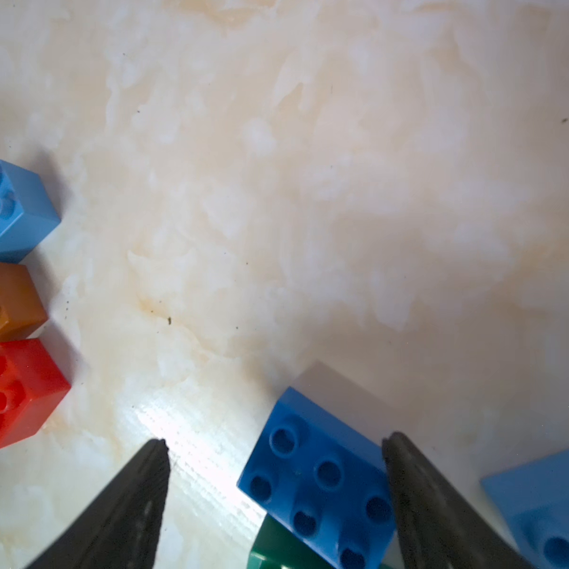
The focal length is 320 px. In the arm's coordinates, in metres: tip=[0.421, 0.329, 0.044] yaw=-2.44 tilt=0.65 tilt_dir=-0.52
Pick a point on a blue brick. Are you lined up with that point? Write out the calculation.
Blue brick: pixel (320, 473)
Spot straight below the gripper: (287, 448)
Offset right in the picture ≈ 0.010 m
Offset up in the picture ≈ -0.006 m
Picture right, in the arm's axes = (cos(yaw), sin(yaw)) = (cos(-2.44), sin(-2.44)) = (-0.764, -0.645)
Picture up, in the arm's axes = (-sin(yaw), cos(yaw)) = (0.645, -0.764)
Move = offset right × picture right + offset up × picture up = 0.010 × (-0.764, -0.645) + (-0.006) × (0.645, -0.764) = (-0.012, -0.002) m
New position = tip + move = (0.421, 0.329) + (-0.012, -0.002) = (0.409, 0.327) m
Length of the move = √((-0.012)² + (-0.002)²) = 0.012 m
Lined up (within 0.02 m)? 0.012 < 0.02, so yes
